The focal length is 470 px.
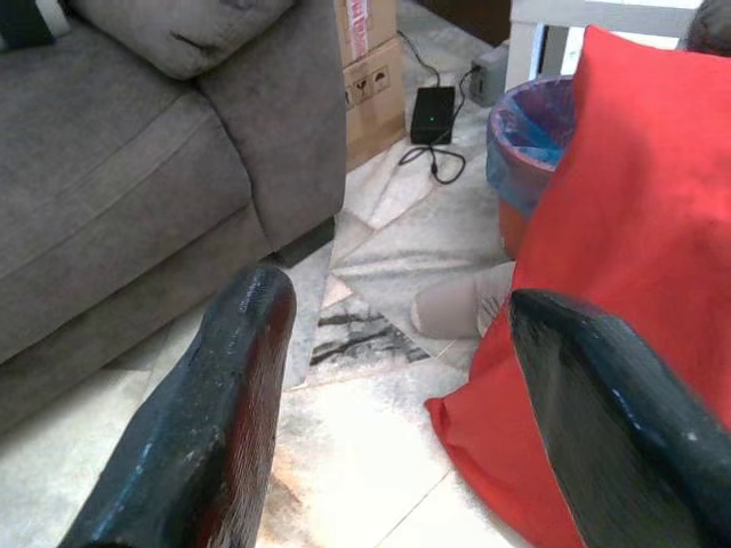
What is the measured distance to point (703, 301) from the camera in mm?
318

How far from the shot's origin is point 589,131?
36.8 centimetres

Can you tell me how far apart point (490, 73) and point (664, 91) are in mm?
877

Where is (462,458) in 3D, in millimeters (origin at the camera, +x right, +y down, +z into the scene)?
(132, 261, 649)

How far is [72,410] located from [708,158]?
94.4 centimetres

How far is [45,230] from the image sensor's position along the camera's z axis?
21.78 inches

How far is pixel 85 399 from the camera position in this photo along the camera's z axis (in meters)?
0.81

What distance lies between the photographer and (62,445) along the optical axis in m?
0.76

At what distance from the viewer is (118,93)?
595 millimetres

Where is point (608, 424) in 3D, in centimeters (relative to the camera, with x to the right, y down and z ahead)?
(3.3, 2.1, 6.4)

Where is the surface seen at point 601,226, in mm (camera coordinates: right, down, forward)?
(186, -36, 368)

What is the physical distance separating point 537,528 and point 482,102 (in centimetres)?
98.8

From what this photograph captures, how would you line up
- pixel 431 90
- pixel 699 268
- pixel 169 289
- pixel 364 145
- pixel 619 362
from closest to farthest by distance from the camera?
pixel 619 362 → pixel 699 268 → pixel 169 289 → pixel 364 145 → pixel 431 90

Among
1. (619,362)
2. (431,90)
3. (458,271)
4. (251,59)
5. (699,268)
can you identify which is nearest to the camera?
(619,362)

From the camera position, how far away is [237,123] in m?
0.66

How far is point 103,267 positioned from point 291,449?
378 mm

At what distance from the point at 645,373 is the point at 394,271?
0.84 meters

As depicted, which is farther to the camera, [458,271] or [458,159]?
[458,159]

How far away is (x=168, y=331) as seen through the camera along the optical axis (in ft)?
2.89

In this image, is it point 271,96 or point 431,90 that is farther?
point 431,90

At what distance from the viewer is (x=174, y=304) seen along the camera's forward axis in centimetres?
76.2

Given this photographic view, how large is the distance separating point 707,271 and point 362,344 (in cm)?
57.4

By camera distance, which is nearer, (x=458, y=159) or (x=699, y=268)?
(x=699, y=268)
